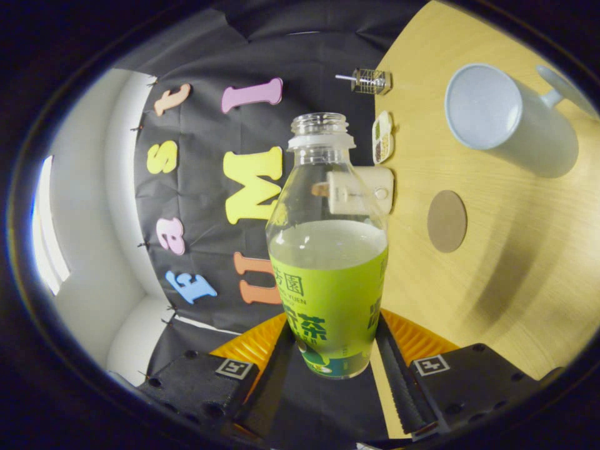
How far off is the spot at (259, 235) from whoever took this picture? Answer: The depth is 88.1cm.
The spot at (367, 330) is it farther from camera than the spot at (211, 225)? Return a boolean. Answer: false
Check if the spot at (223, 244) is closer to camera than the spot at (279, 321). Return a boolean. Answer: false
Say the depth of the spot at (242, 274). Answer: 94.4cm.
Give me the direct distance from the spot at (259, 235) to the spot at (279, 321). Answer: Straight line: 77.7cm.
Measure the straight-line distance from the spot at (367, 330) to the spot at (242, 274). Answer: roughly 93.1cm
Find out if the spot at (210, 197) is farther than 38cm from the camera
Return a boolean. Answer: true
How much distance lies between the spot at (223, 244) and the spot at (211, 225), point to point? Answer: Around 11.6cm, point to point.
